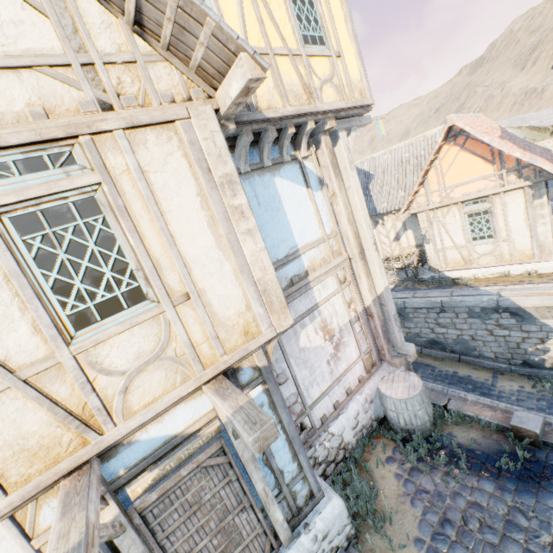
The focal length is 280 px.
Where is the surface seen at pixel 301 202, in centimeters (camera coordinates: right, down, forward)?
(51, -152, 569)

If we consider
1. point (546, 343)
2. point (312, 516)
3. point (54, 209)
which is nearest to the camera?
point (54, 209)

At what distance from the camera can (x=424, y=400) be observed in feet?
19.0

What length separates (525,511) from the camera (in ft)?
14.0

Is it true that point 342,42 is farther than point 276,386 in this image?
Yes

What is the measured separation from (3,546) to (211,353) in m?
3.93

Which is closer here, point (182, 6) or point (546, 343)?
point (182, 6)

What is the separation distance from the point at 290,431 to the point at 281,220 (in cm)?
364

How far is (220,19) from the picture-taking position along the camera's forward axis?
2758 mm

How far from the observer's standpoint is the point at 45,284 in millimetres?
2541

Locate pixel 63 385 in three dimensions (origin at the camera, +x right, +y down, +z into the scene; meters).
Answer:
(-2.02, 1.04, 2.62)

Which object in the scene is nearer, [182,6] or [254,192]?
[182,6]

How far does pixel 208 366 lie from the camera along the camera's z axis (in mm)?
3344

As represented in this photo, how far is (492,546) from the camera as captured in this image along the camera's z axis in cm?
404

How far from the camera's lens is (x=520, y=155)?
28.4 ft

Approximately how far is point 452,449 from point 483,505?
1032 mm

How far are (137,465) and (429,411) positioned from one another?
5614mm

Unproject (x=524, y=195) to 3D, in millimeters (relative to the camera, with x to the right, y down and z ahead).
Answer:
(8757, -2858, 9781)

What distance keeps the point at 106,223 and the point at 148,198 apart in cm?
48

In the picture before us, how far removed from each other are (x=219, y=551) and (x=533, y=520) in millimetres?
4634

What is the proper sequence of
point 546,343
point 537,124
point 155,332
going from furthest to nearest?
point 537,124
point 546,343
point 155,332

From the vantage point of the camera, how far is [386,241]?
52.3 ft

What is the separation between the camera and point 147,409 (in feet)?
9.70
